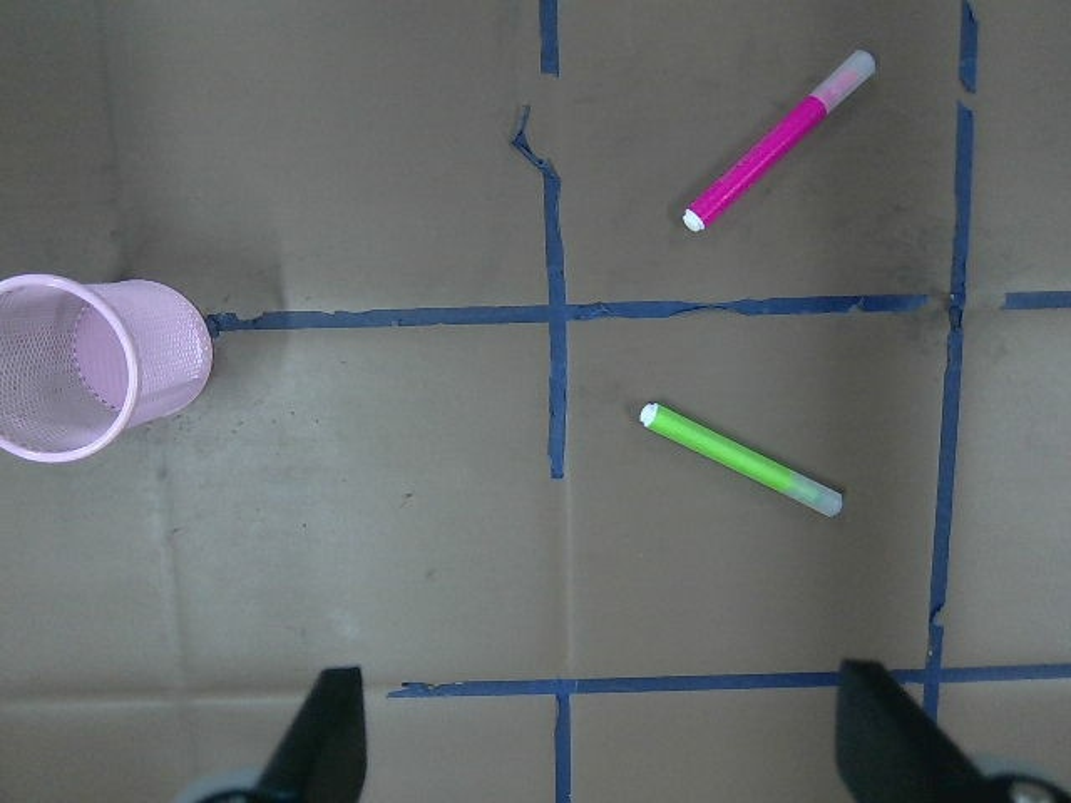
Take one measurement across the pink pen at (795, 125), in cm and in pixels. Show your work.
Actual size: about 13.6 cm
Edge pixels: (688, 226), (870, 56)
Size in the image = sqrt((870 - 688)^2 + (226 - 56)^2) = 249 px
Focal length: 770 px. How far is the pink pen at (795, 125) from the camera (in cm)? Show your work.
Depth = focal length * actual size / size in the image = 770 * 13.6 / 249 = 42.1 cm
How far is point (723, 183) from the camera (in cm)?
43.8
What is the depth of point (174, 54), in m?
0.433
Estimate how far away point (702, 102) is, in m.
0.440
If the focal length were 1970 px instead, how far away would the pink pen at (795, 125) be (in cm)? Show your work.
Depth = focal length * actual size / size in the image = 1970 * 13.6 / 249 = 107.6 cm
